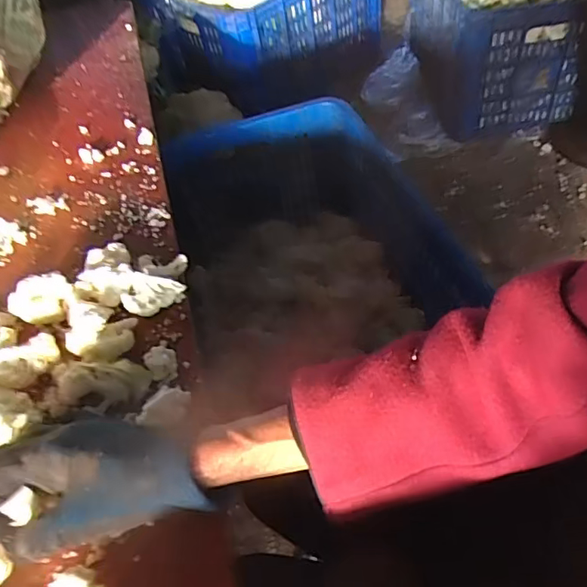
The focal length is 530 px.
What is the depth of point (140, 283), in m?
0.480
